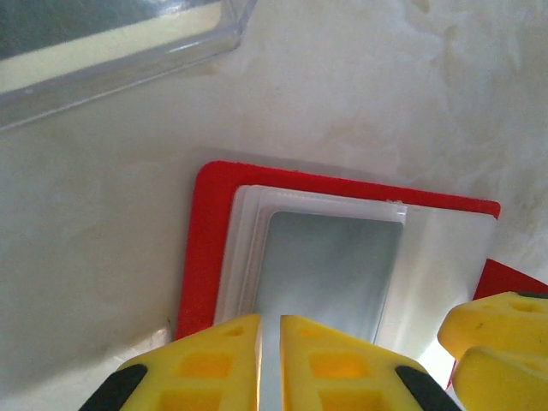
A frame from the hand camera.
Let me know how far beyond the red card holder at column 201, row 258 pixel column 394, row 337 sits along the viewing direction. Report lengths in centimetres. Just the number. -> 5.0
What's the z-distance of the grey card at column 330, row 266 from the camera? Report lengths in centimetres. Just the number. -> 11.3
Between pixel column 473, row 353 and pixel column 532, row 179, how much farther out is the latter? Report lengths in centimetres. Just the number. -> 9.3
